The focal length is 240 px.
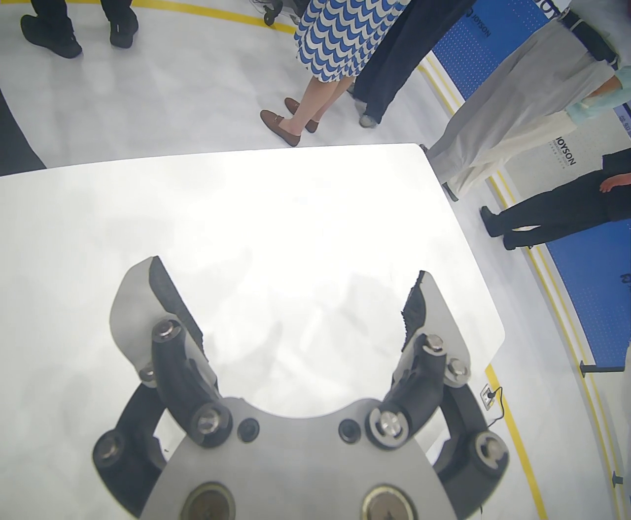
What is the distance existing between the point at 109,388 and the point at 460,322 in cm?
64.0

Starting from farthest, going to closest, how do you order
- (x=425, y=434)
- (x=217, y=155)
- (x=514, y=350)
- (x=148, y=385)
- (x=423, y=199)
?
1. (x=514, y=350)
2. (x=423, y=199)
3. (x=425, y=434)
4. (x=217, y=155)
5. (x=148, y=385)

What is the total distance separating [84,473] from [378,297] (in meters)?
0.439

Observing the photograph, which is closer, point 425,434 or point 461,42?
point 425,434

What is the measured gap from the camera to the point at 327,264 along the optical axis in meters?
0.394

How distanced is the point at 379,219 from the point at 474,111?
3.893ft

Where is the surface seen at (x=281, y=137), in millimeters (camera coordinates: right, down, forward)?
(-107, -673, 1238)

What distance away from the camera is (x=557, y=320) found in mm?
2169

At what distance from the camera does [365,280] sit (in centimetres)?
42.4

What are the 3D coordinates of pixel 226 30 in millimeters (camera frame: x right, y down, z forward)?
(-440, -1356, 1279)

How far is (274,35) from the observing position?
57.83 inches

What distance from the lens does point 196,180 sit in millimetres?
319

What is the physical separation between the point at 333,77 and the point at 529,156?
244.8 cm

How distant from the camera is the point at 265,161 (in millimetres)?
381

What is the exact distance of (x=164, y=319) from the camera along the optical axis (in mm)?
81

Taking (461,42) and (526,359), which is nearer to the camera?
(526,359)

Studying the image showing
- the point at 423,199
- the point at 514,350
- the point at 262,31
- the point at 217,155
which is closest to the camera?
the point at 217,155

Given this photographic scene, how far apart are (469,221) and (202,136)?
2124 millimetres

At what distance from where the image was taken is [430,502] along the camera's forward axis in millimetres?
43

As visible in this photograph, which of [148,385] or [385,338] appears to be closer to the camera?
[148,385]

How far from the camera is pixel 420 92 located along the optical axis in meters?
2.298

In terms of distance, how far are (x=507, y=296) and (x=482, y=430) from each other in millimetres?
2491

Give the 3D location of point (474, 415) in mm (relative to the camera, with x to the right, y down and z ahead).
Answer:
(53, 46, 69)
